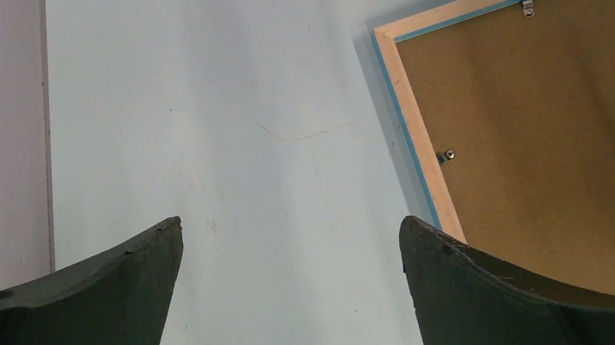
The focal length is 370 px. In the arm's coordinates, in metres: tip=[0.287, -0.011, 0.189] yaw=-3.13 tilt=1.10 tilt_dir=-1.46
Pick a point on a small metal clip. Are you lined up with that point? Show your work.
Small metal clip: pixel (529, 9)
Where the gripper would land, going straight down: (335, 245)
Error right in the image ≈ 0.175 m
Error up in the image ≈ 0.196 m
Image right, in the arm's axes = (cos(yaw), sin(yaw)) = (cos(-3.13), sin(-3.13)) = (-1.000, -0.012)
Image up, in the arm's axes = (-sin(yaw), cos(yaw)) = (0.012, -1.000)
Move = error right × image right + error up × image up = 0.175 × (-1.000, -0.012) + 0.196 × (0.012, -1.000) = (-0.173, -0.198) m
Goal = tip + move = (0.287, -0.011) + (-0.173, -0.198) = (0.114, -0.209) m
Distance to move = √((-0.173)² + (-0.198)²) = 0.263 m
Lined up (within 0.02 m)? 0.263 ≥ 0.02, so no
